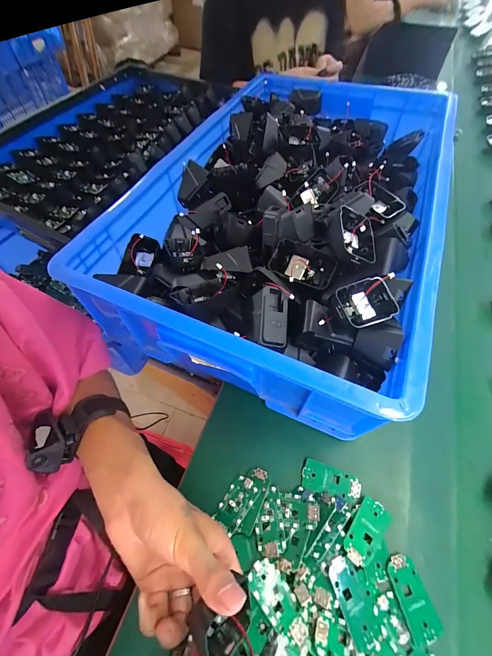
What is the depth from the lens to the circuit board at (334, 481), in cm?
33.1
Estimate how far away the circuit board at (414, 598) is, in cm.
27.7
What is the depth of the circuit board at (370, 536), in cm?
30.0
